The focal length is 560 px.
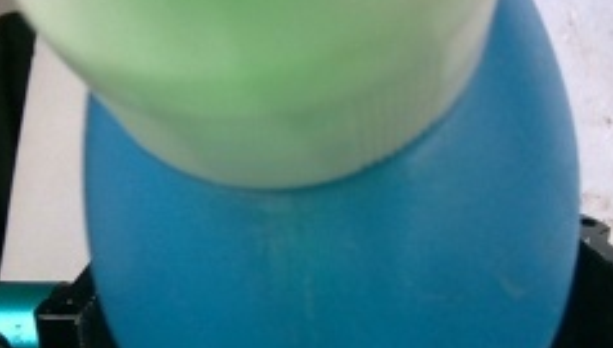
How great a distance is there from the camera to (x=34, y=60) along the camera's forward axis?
29.3 cm

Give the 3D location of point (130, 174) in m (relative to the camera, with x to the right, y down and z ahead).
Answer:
(-0.021, 0.000, 0.066)

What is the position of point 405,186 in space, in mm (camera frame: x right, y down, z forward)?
(11, 1, 61)

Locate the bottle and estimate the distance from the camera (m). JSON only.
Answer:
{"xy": [330, 313], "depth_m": 0.063}

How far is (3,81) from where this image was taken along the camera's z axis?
0.301m

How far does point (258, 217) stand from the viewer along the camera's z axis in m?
0.061

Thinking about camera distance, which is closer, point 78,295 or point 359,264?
point 359,264

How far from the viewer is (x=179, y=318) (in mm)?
65

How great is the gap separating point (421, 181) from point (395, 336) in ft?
0.060

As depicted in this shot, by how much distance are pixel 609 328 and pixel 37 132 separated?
10.23 inches

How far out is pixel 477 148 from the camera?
64 millimetres

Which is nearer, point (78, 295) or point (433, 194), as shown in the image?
point (433, 194)

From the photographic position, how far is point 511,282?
68 mm

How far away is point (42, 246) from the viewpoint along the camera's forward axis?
0.241 meters

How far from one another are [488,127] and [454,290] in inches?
0.75

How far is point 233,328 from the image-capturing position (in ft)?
0.210

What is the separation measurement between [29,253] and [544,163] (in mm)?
231
